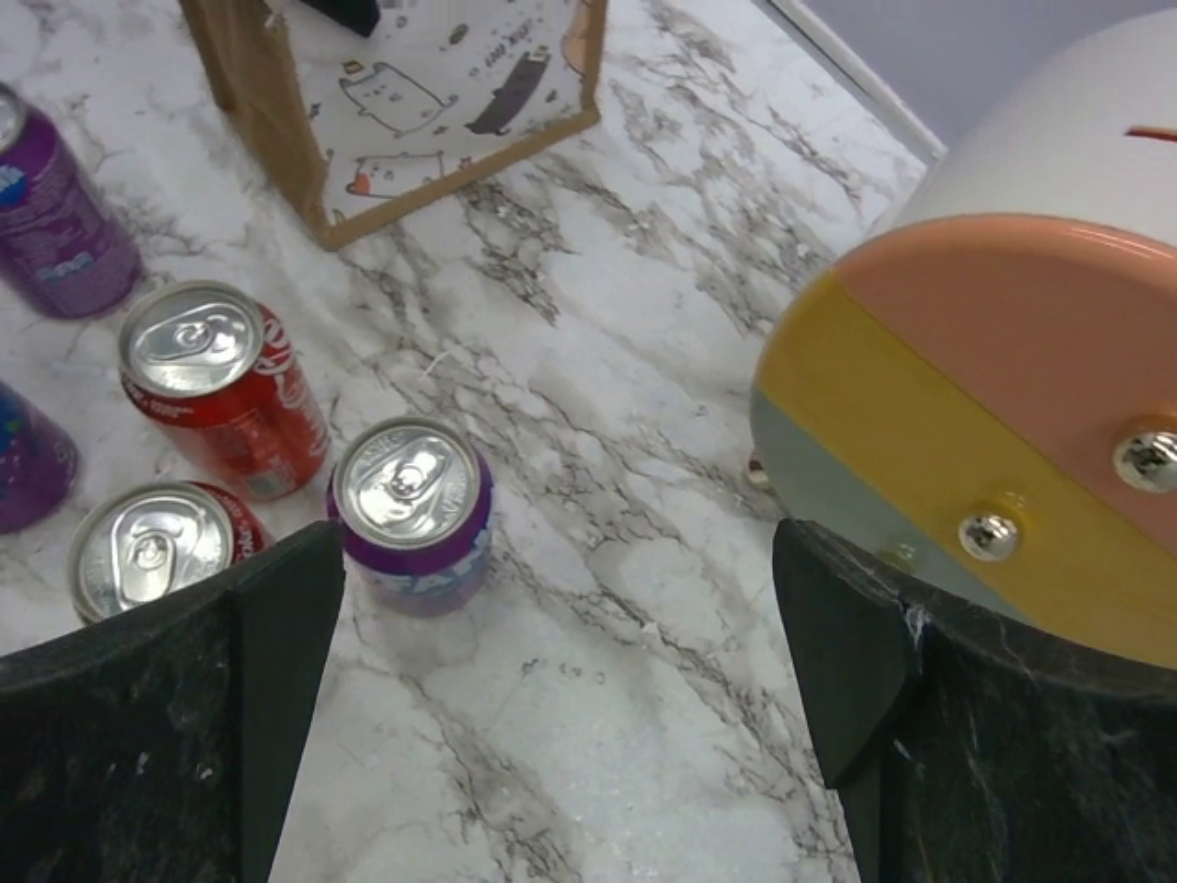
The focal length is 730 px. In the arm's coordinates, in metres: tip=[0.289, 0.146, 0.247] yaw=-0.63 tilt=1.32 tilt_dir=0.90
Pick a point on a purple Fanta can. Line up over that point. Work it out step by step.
Purple Fanta can: pixel (39, 455)
Spot straight below the gripper: (504, 681)
Error right in the picture: about -0.223 m
Error up in the picture: about 0.095 m
Picture right, in the arm's axes = (cos(yaw), sin(yaw)) = (cos(-0.63), sin(-0.63)) = (0.808, -0.589)
Picture up, in the arm's axes = (-sin(yaw), cos(yaw)) = (0.589, 0.808)
Move = error right * picture right + error up * picture up = -0.223 * (0.808, -0.589) + 0.095 * (0.589, 0.808) = (-0.124, 0.208) m
Target = tip + move = (0.289, 0.146) + (-0.124, 0.208) = (0.165, 0.354) m
Length of the move = sqrt((-0.124)^2 + 0.208^2) = 0.242 m
Already lined up (within 0.02 m)? 0.242 >= 0.02, so no
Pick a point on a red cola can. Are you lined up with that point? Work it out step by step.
Red cola can: pixel (210, 368)
Spot straight below the gripper: (504, 681)
Error right in the picture: about -0.123 m
Error up in the picture: about 0.101 m
Picture right, in the arm's axes = (cos(yaw), sin(yaw)) = (cos(-0.63), sin(-0.63)) = (0.808, -0.589)
Picture up, in the arm's axes = (-sin(yaw), cos(yaw)) = (0.589, 0.808)
Move = error right * picture right + error up * picture up = -0.123 * (0.808, -0.589) + 0.101 * (0.589, 0.808) = (-0.040, 0.154) m
Target = tip + move = (0.289, 0.146) + (-0.040, 0.154) = (0.249, 0.300) m
Length of the move = sqrt((-0.040)^2 + 0.154^2) = 0.159 m
Lined up (within 0.02 m)? 0.159 >= 0.02, so no
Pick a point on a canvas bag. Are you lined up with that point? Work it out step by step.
Canvas bag: pixel (365, 127)
Spot straight below the gripper: (504, 681)
Error right in the picture: about -0.090 m
Error up in the picture: about 0.276 m
Picture right, in the arm's axes = (cos(yaw), sin(yaw)) = (cos(-0.63), sin(-0.63)) = (0.808, -0.589)
Picture up, in the arm's axes = (-sin(yaw), cos(yaw)) = (0.589, 0.808)
Move = error right * picture right + error up * picture up = -0.090 * (0.808, -0.589) + 0.276 * (0.589, 0.808) = (0.090, 0.276) m
Target = tip + move = (0.289, 0.146) + (0.090, 0.276) = (0.379, 0.422) m
Length of the move = sqrt(0.090^2 + 0.276^2) = 0.290 m
Lined up (within 0.02 m)? 0.290 >= 0.02, so no
